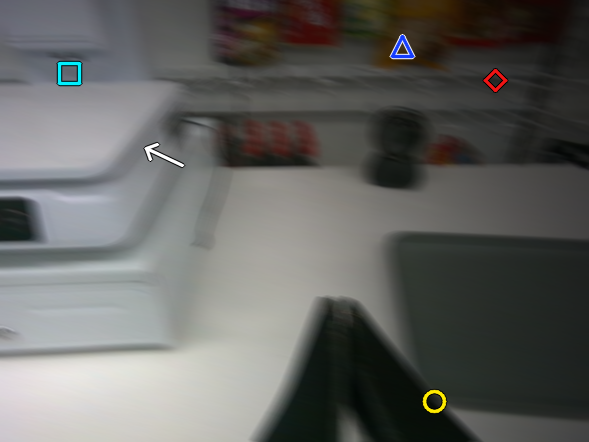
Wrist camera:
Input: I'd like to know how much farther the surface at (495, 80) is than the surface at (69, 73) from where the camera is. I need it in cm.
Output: 52.8 cm
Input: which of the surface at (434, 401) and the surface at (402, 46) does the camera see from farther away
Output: the surface at (402, 46)
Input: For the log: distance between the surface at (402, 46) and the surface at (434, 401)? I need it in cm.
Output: 106.2 cm
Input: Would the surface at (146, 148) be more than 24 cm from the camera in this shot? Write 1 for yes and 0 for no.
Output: 1
